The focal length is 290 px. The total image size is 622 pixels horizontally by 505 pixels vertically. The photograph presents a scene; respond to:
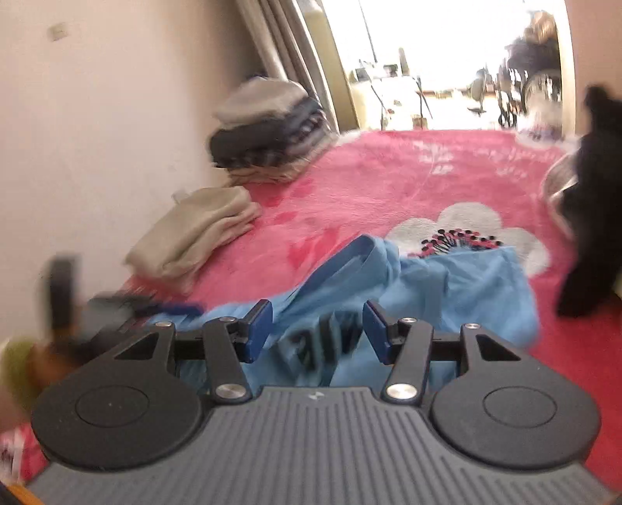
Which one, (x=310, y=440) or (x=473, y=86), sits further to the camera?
(x=473, y=86)

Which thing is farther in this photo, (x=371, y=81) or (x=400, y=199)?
(x=371, y=81)

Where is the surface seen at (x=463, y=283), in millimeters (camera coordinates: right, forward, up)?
(155, 278, -42)

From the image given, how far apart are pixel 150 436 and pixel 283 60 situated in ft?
5.94

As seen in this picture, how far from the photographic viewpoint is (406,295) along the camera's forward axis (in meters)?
0.24

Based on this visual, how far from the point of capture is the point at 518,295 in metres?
0.23

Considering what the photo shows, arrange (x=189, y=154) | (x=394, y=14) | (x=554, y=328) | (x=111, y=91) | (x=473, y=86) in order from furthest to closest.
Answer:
(x=394, y=14)
(x=473, y=86)
(x=189, y=154)
(x=111, y=91)
(x=554, y=328)

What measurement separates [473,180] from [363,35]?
2.41 metres

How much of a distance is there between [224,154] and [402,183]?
0.44m

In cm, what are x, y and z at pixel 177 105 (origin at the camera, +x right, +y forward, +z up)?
(-73.2, 125.6, 72.0)

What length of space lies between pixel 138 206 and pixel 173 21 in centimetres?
105.7

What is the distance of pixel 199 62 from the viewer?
1.30 meters

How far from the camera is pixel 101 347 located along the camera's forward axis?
191 mm

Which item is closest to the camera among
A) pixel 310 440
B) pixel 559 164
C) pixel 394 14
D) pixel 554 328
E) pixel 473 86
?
pixel 310 440

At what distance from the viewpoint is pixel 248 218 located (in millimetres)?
527

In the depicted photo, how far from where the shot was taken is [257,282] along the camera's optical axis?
15.98 inches

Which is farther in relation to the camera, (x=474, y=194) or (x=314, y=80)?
(x=314, y=80)

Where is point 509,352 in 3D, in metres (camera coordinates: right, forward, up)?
(0.057, 0.068, -0.033)

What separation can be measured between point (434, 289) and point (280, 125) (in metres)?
0.51

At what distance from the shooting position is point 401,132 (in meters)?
0.71

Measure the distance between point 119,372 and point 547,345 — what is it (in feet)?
1.03

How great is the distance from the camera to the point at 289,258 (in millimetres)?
428

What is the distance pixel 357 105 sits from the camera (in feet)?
6.56
